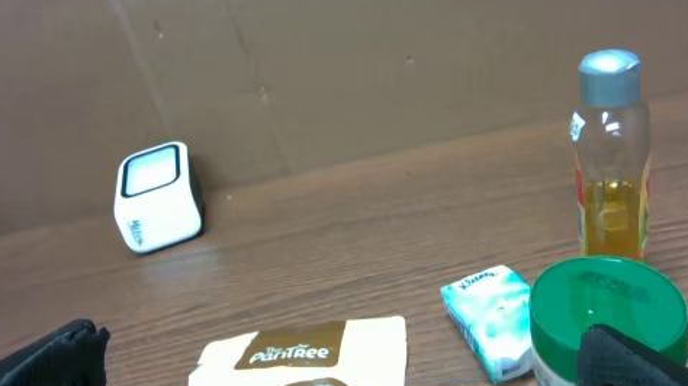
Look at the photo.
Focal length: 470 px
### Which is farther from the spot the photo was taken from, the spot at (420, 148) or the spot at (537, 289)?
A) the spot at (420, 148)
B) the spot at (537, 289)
A

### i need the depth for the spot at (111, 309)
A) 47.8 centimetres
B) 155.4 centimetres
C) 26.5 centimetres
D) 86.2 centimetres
A

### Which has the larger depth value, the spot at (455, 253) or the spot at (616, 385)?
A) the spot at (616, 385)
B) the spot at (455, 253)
B

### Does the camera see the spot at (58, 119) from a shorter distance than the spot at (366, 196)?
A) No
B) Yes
A

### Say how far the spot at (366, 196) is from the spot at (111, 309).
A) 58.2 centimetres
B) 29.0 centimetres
B

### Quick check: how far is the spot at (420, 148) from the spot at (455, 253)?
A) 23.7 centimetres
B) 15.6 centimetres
A

